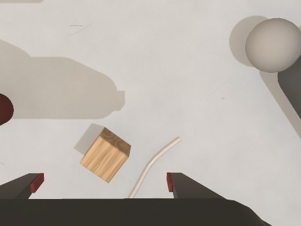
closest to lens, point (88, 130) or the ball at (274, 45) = The ball at (274, 45).
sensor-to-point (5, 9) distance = 24.0 centimetres.
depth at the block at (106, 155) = 23.7 centimetres.
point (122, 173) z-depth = 27.1 centimetres.
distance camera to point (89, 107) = 25.8 centimetres.
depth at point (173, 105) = 25.8 centimetres.
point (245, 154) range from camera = 26.7 centimetres.
